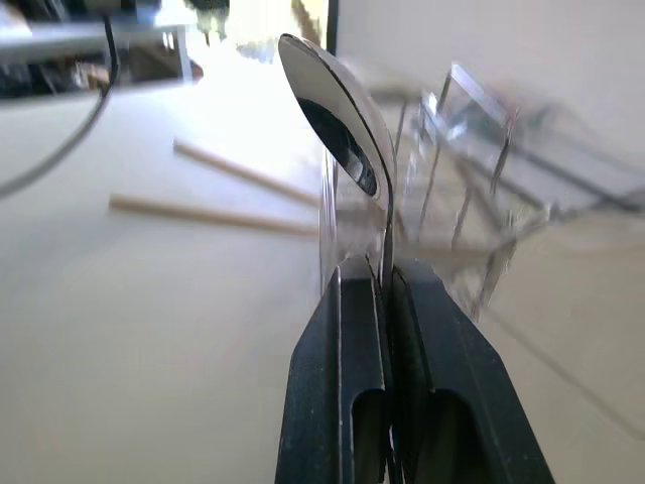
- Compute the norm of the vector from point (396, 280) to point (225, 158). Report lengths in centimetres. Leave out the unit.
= 50.7
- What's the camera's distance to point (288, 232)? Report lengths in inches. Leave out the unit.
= 16.6
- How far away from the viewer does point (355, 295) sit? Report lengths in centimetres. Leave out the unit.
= 7.5
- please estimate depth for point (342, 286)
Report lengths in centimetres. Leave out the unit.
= 7.8
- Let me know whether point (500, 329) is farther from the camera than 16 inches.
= No.
